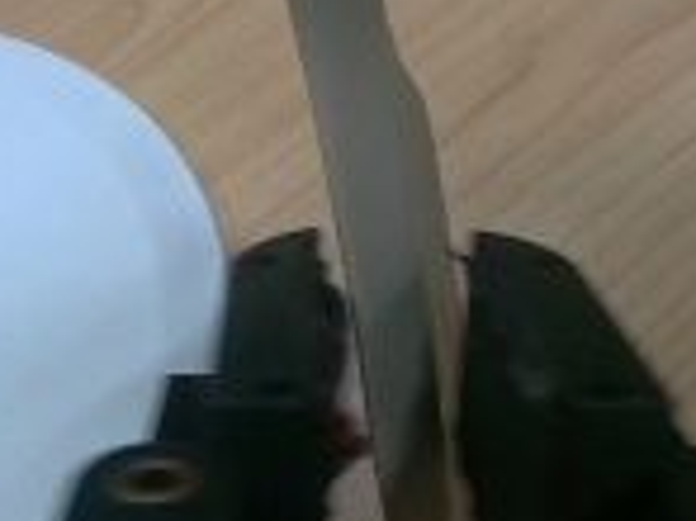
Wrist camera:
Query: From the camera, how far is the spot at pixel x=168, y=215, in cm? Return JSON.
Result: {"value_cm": 21.1}
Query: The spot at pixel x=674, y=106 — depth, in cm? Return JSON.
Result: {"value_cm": 24.8}
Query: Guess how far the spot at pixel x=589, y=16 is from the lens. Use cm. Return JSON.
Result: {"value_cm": 27.0}
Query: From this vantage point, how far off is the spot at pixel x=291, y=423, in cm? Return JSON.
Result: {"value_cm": 8.1}
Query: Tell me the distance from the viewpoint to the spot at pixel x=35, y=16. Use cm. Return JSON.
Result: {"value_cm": 27.5}
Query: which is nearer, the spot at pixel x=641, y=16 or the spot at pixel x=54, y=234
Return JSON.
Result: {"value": "spot at pixel x=54, y=234"}
